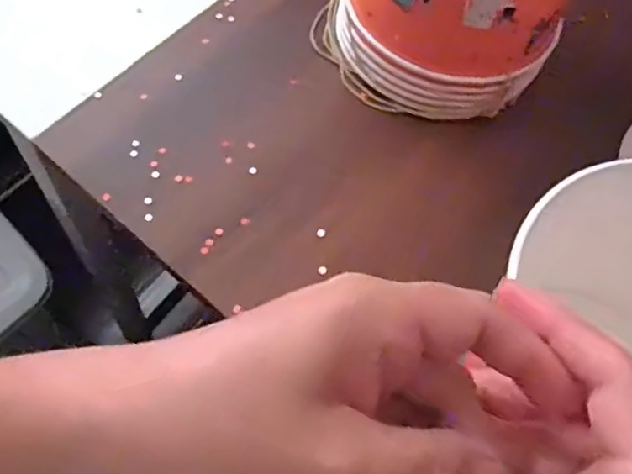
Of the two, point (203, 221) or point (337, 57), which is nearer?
point (203, 221)

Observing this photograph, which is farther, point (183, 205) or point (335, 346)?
point (183, 205)

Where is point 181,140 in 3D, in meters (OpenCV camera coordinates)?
(-0.099, -0.071, 0.455)

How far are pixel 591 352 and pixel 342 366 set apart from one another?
7.5 cm

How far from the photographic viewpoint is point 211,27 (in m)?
0.510

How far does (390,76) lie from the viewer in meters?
0.472

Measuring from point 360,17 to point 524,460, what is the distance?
0.342 m

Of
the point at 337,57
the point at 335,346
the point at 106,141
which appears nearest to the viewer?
the point at 335,346

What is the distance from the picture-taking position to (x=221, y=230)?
0.428m

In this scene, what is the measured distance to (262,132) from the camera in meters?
0.467

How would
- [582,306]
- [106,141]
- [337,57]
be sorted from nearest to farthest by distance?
[582,306]
[106,141]
[337,57]

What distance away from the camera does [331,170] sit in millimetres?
468

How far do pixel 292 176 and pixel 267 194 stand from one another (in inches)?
0.94

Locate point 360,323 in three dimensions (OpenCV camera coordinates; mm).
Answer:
(12, 24, 181)

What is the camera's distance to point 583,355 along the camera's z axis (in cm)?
19.7

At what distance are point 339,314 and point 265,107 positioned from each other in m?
0.319

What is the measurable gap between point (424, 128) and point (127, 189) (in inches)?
8.96

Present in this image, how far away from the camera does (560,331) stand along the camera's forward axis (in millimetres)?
202

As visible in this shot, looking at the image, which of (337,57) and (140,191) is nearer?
(140,191)

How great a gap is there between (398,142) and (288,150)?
8.5 cm

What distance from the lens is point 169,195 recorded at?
0.438 metres

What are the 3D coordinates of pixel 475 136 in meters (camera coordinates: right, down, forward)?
(0.120, -0.078, 0.493)

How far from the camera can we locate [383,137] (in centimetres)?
48.4
